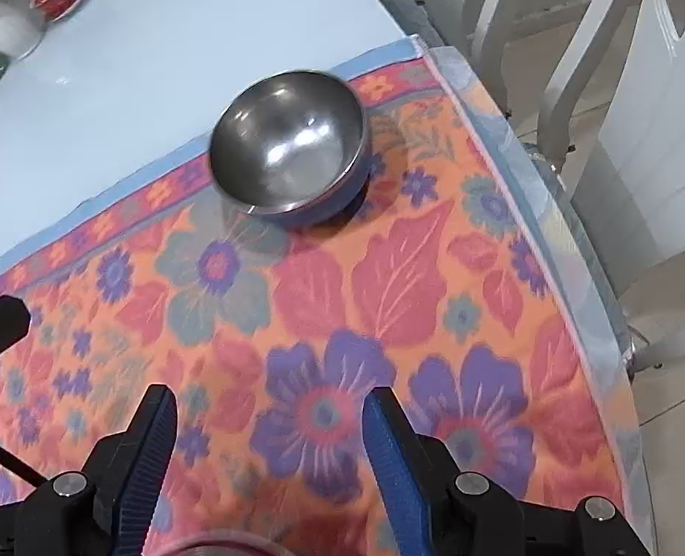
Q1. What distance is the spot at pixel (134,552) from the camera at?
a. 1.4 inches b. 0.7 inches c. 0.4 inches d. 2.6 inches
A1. d

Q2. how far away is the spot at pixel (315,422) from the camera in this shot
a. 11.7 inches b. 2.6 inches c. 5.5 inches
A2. a

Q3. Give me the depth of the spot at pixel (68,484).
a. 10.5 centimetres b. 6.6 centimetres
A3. b

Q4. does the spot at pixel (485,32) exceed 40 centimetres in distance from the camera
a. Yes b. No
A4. a

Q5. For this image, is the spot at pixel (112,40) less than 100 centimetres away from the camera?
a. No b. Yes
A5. b

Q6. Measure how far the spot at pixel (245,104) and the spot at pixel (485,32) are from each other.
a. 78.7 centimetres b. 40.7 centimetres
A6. b

